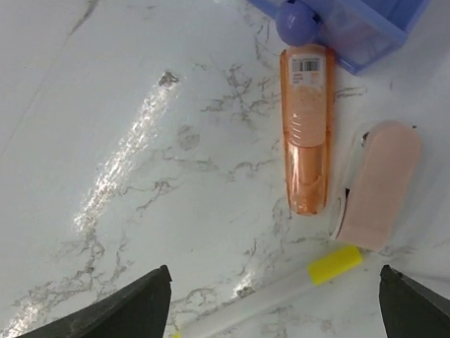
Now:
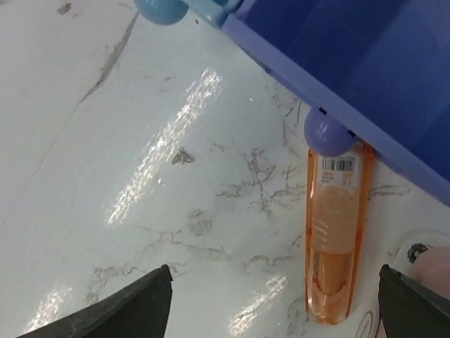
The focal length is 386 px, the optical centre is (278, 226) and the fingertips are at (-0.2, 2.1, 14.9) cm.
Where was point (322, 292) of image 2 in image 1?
[301, 183]
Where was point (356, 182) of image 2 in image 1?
[322, 81]
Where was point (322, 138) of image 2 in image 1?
[292, 27]
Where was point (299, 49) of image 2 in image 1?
out of view
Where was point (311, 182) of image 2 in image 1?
[284, 86]
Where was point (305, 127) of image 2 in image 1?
[277, 26]
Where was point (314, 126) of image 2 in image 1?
[284, 20]
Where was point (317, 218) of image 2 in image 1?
[291, 115]
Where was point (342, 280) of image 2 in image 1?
[317, 170]
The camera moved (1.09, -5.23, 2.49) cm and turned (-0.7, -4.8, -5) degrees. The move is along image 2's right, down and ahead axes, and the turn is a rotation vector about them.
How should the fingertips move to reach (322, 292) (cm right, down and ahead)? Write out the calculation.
In image 1: (301, 183)
Lens distortion: small
With the camera's turn undone = (301, 183) rotated by (0.7, 4.8, 5) degrees = (338, 181)
Parallax in y = 181 - 292 = -111 px
Pixels from centre = 181 - 226 = -45 px
Depth = (focal length × move down - pixels from centre × move ahead) / parallax = (386 × (-5.23) - (-45) × 2.49) / (-111) = (-2018.78 - (-112.05)) / (-111) = -1906.73 / (-111) = 17.2 cm
Right of the camera = (x - centre x) × depth / focal length = (322 - 278) × 17.2 / 386 = 2.0 cm
Down from the camera = (y - centre y) × depth / focal length = (292 - 226) × 17.2 / 386 = 2.9 cm
From the fingertips = (right, down, depth) - fingertips = (2.0, 2.9, 17.2) - (-0.2, 2.1, 14.9) = (2.2, 0.8, 2.3) cm
Is that point where the fingertips would close? no
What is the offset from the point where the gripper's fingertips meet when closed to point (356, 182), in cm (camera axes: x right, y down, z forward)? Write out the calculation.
In image 1: (322, 81)
Lens distortion: small
With the camera's turn undone = (322, 81) rotated by (0.7, 4.8, 5) degrees = (368, 79)
Parallax in y = 79 - 182 = -103 px
Pixels from centre = 79 - 226 = -147 px
Depth = (focal length × move down - pixels from centre × move ahead) / parallax = (386 × (-5.23) - (-147) × 2.49) / (-103) = (-2018.78 - (-366.03)) / (-103) = -1652.75 / (-103) = 16.0 cm
Right of the camera = (x - centre x) × depth / focal length = (356 - 278) × 16.0 / 386 = 3.2 cm
Down from the camera = (y - centre y) × depth / focal length = (182 - 226) × 16.0 / 386 = -1.8 cm
From the fingertips = (right, down, depth) - fingertips = (3.2, -1.8, 16.0) - (-0.2, 2.1, 14.9) = (3.4, -3.9, 1.1) cm
Is that point where the fingertips would close? no
